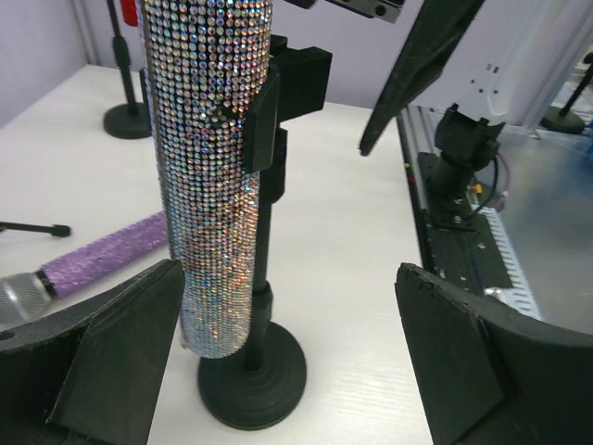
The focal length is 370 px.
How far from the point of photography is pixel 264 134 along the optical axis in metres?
0.140

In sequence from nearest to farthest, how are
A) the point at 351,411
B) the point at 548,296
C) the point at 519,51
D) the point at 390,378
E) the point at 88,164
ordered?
the point at 351,411 < the point at 390,378 < the point at 519,51 < the point at 548,296 < the point at 88,164

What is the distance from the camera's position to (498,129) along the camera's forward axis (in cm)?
50.9

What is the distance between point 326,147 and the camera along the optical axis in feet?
2.230

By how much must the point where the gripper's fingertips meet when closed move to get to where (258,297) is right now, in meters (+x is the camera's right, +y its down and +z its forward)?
(-0.025, 0.035, 0.116)

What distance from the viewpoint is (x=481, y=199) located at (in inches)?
24.50

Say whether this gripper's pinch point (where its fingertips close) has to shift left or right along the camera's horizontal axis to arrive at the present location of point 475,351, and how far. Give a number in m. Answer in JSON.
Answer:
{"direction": "right", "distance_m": 0.045}

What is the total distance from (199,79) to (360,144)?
74 mm

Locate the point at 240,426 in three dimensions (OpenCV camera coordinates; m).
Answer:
(-0.051, 0.183, 0.326)

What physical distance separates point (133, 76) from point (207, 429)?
742mm

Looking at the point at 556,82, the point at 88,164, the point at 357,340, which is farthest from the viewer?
the point at 556,82

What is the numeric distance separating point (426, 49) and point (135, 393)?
15.8 cm

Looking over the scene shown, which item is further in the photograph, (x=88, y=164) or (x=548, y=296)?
(x=88, y=164)

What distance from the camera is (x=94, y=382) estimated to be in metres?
0.083

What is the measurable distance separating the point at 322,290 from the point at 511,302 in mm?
248

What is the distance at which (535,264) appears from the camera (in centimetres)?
52.4

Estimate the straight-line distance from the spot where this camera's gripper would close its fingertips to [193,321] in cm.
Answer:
6.8

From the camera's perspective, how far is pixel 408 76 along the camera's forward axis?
14.6 cm

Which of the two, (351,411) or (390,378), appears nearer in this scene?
(351,411)

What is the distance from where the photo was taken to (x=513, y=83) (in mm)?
466

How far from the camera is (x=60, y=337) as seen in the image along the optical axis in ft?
0.234

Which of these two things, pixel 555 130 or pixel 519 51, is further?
pixel 555 130

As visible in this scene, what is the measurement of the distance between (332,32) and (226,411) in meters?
0.718

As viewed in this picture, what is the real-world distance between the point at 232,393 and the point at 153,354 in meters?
0.256

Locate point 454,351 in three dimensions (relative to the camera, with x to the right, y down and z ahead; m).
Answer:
(0.042, 0.034, 0.096)

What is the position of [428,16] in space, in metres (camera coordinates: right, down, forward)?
(0.051, -0.080, 0.139)

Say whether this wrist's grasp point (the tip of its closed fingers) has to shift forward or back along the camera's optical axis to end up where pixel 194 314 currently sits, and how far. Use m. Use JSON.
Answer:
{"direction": "forward", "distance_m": 0.032}
